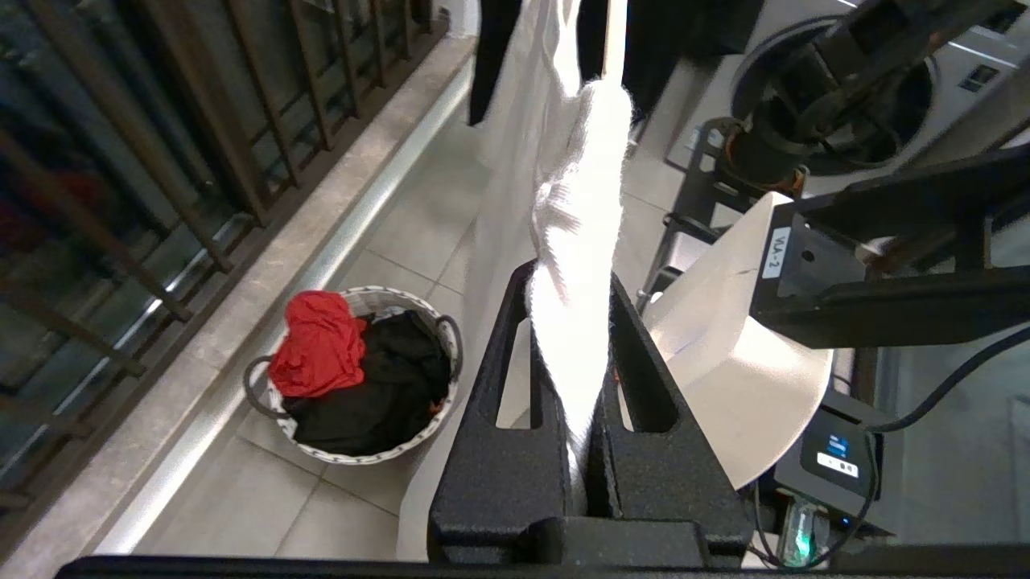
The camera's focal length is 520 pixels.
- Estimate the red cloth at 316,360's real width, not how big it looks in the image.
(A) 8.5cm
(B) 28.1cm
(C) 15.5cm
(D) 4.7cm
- (C)
